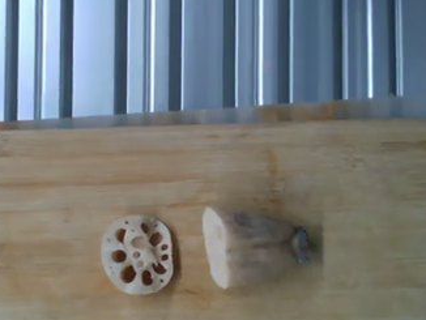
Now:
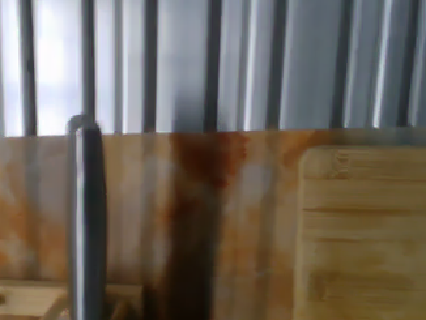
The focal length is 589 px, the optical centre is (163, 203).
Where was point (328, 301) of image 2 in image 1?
[1, 271]
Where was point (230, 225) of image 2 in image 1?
out of view
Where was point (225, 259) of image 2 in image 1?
out of view
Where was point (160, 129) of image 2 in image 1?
out of view
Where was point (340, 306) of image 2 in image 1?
[12, 275]
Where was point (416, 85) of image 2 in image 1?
[71, 83]
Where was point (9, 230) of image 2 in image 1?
out of view
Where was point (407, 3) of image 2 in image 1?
[57, 20]
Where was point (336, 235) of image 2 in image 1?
[4, 208]
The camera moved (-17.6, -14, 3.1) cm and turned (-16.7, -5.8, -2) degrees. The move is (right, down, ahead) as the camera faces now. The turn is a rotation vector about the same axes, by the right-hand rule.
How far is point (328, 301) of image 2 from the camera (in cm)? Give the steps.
In image 1: (1, 271)
Lens distortion: small
Corrected for the turn = (1, 271) rotated by (16.7, 5.8, 2) degrees = (63, 94)
Parallax in x = 63 - 328 = -265 px
Pixels from centre = 63 - 163 = -100 px
Depth = (focal length × move right - pixels from centre × move ahead) / parallax = (589 × (-17.6) - (-100) × 3.1) / (-265) = (-10366.4 - (-310)) / (-265) = -10056.4 / (-265) = 37.9 cm
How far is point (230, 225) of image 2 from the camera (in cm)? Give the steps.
In image 1: out of view, so can't triangulate
Estimated depth ≈ 39.4 cm
